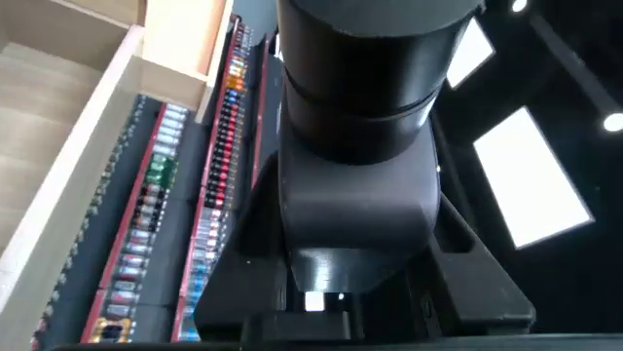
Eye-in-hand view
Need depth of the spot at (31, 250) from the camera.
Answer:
39.4 centimetres
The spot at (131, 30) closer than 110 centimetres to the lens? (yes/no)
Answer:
Yes
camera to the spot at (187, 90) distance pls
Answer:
85.9 centimetres
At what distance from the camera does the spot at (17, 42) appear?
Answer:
65.9 centimetres
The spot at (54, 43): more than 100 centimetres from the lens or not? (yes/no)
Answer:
No
